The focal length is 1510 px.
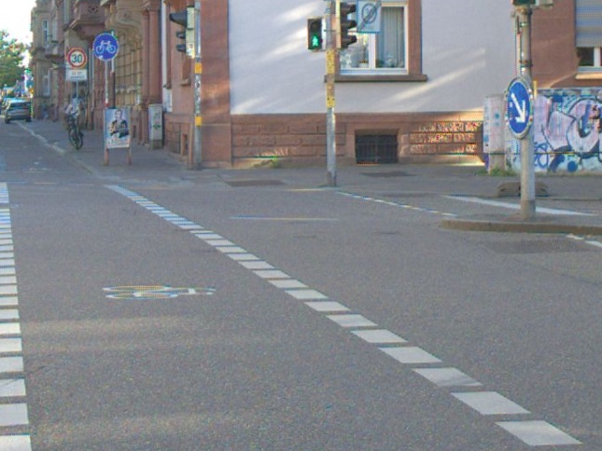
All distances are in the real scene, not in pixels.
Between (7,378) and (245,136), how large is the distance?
24430 millimetres

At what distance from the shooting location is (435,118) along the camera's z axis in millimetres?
33217

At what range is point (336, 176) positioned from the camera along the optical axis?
2755cm

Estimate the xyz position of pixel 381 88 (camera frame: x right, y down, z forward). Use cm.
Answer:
(177, -288, 3305)

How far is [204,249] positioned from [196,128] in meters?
17.0

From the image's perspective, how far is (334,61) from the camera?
27382mm

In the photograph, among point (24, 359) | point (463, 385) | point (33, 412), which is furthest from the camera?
point (24, 359)

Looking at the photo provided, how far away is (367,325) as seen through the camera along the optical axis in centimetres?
1011

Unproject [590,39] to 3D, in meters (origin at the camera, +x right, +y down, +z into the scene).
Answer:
(6.53, -4.01, 33.96)

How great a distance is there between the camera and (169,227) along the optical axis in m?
17.6

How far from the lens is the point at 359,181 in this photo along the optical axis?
28.5 m

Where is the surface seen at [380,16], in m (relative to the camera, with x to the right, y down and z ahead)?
(1.49, -3.75, 28.19)

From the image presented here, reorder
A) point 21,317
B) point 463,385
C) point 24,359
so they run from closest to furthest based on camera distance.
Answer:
point 463,385
point 24,359
point 21,317

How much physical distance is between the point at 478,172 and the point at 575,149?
1.94 metres

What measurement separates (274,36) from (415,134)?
3.72 metres

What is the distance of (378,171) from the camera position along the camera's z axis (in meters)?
30.6

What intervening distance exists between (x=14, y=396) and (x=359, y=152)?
84.8ft

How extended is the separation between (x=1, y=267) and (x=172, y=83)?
28.8 m

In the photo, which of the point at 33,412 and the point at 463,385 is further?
the point at 463,385

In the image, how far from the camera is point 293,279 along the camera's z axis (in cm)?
1272

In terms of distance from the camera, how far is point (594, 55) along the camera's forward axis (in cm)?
3403

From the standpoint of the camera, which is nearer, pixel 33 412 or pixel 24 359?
pixel 33 412
